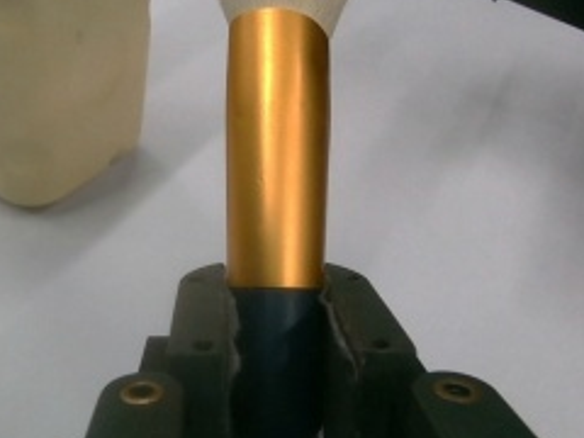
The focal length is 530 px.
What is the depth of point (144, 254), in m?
0.230
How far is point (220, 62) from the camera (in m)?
0.333
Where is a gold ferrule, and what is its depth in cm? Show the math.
Position in the image: (278, 81)
Opposite edges: (227, 148), (327, 148)
Apparent size = 327 − 227 = 100 px
Real size ≈ 1.5 cm
Distance from the camera = focal length × real size / apparent size = 530 × 1.5 / 100 = 8.0 cm
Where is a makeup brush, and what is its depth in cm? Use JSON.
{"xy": [281, 13], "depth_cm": 7.5}
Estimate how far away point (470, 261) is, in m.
0.263
